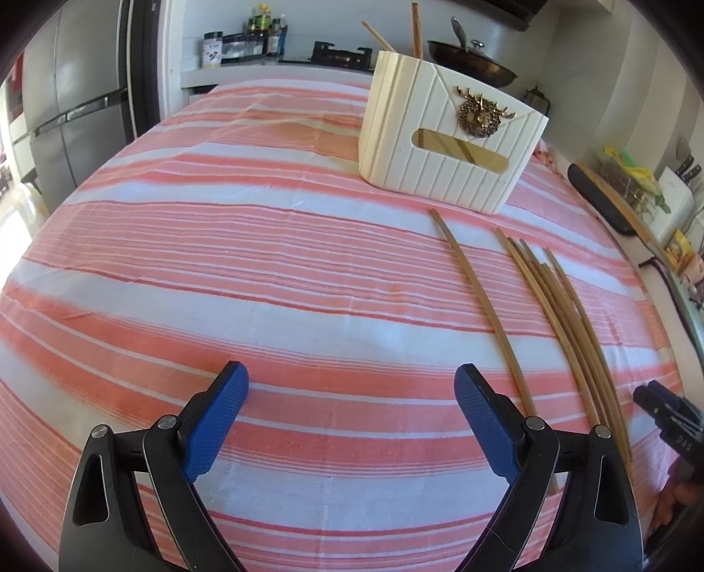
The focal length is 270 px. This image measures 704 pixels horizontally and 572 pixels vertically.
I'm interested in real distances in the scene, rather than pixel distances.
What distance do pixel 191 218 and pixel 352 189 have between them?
134 mm

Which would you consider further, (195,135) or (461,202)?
(195,135)

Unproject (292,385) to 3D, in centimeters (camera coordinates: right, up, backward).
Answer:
(-2.6, -4.2, -11.5)

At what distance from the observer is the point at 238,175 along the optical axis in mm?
209

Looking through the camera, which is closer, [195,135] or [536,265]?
[536,265]

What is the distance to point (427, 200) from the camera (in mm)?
236

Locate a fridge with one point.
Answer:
(66, 110)

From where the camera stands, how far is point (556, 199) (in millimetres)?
356

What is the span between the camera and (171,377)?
0.103m

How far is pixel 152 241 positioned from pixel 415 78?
0.732 ft

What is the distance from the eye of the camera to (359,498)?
88 mm

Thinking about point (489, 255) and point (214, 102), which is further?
point (214, 102)

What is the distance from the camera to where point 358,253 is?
0.174 meters

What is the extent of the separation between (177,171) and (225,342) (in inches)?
7.62

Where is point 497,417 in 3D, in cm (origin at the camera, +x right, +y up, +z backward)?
(4.8, -4.1, -7.2)

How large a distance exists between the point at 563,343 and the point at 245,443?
0.214m

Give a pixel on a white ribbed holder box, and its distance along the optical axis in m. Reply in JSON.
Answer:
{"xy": [449, 132], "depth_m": 0.184}

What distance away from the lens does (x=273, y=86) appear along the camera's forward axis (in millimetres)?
453

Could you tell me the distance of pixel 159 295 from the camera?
12.8cm
